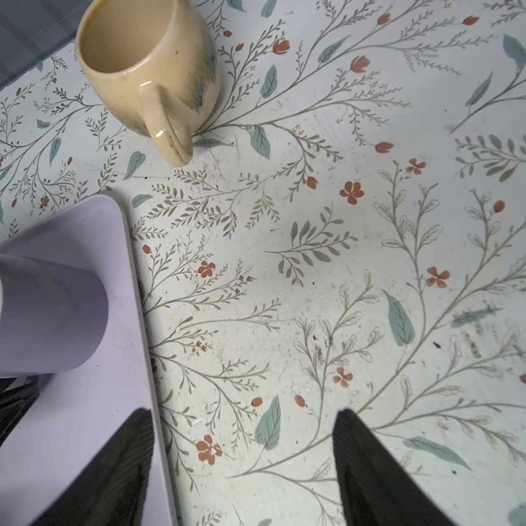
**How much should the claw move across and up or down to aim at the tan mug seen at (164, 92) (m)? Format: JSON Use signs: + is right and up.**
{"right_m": -0.05, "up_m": 0.09}

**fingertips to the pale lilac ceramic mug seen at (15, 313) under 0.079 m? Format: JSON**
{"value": false}

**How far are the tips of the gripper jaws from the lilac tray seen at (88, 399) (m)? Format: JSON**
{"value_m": 0.21}

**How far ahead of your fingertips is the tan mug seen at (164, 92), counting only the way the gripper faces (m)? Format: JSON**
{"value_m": 0.17}

